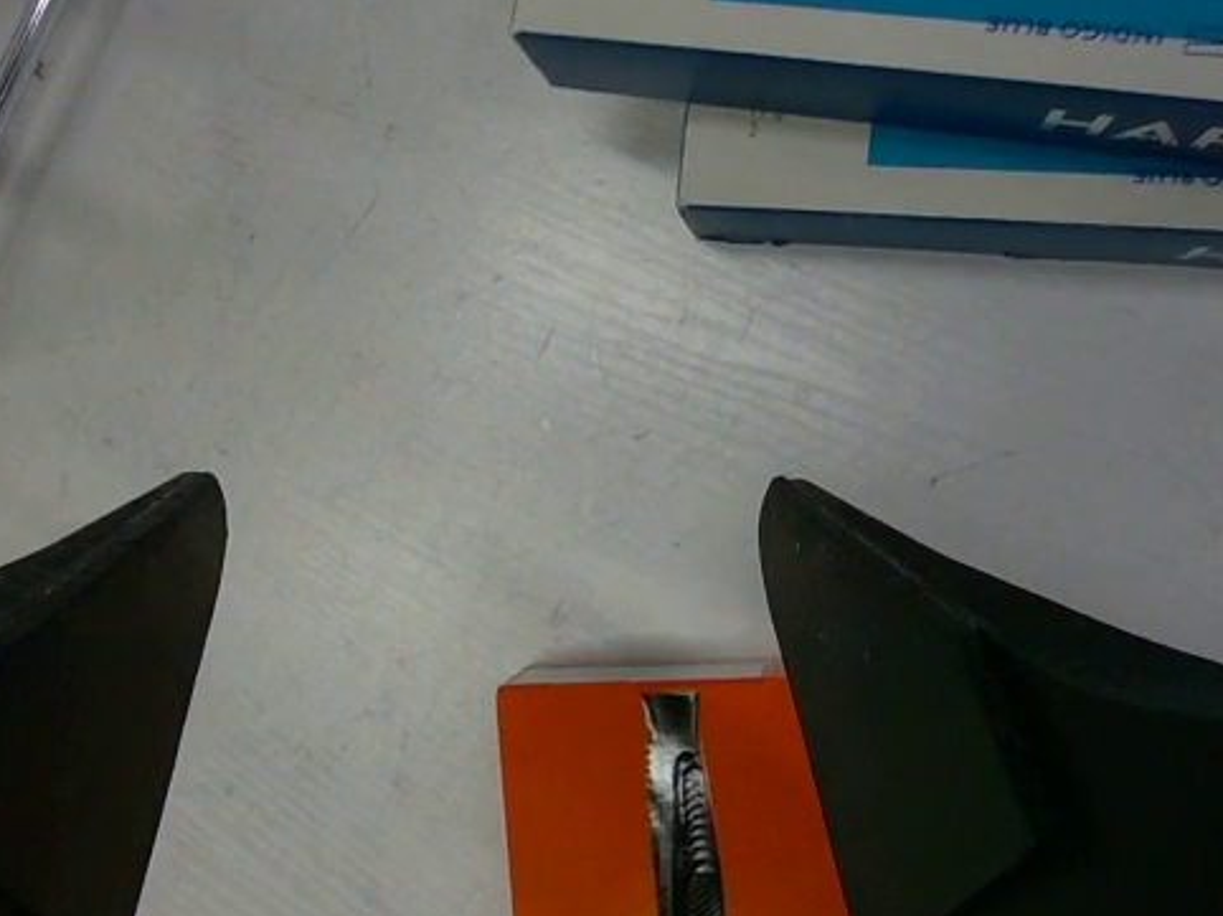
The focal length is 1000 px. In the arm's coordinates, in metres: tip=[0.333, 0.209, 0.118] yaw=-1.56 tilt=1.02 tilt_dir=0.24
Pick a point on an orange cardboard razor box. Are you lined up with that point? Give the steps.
Orange cardboard razor box: at (668, 848)
Spot straight below the gripper: (636, 478)
Gap right in the picture ~ 0.012 m
Gap up in the picture ~ -0.083 m
Picture right, in the arm's axes = (cos(yaw), sin(yaw)) = (cos(-1.56), sin(-1.56)) = (0.011, -1.000)
Picture up, in the arm's axes = (-sin(yaw), cos(yaw)) = (1.000, 0.011)
Move = gap right * picture right + gap up * picture up = 0.012 * (0.011, -1.000) + (-0.083) * (1.000, 0.011) = (-0.083, -0.013) m
Goal = tip + move = (0.333, 0.209) + (-0.083, -0.013) = (0.250, 0.196) m
Distance to move = sqrt((-0.083)**2 + (-0.013)**2) = 0.084 m
Lined up (within 0.02 m)? 0.084 >= 0.02, so no
